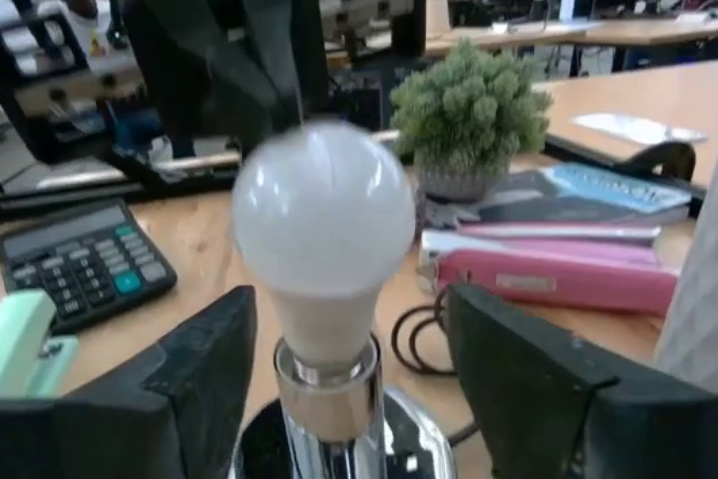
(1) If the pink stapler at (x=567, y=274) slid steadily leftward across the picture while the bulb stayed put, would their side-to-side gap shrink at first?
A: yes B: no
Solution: A: yes
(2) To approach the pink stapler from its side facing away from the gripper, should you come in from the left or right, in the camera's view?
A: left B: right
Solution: B: right
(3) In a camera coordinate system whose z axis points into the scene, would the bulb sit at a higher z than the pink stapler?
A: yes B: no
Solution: B: no
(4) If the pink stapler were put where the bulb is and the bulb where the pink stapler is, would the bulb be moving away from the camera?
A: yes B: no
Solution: A: yes
